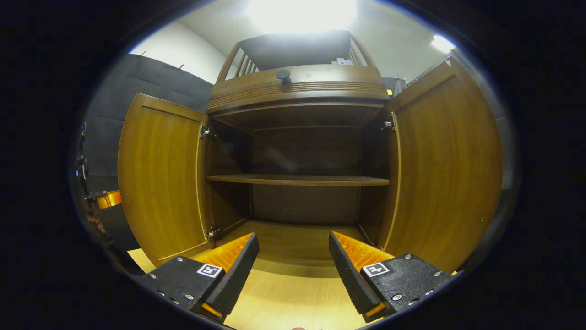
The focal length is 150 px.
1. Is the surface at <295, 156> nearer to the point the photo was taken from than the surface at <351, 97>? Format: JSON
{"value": false}
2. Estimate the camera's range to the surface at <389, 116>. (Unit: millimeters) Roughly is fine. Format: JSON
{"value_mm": 285}
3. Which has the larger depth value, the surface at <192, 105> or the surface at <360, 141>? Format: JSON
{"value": "surface at <192, 105>"}
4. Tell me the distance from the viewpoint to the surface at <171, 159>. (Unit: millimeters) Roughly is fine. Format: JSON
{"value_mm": 283}
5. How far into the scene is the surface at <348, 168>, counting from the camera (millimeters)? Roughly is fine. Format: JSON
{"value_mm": 613}
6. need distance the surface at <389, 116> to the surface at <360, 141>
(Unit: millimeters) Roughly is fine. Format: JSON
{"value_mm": 315}
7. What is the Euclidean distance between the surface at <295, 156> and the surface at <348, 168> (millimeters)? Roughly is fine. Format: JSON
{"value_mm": 242}
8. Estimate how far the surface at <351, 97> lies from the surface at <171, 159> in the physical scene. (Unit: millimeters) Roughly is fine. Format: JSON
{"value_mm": 495}
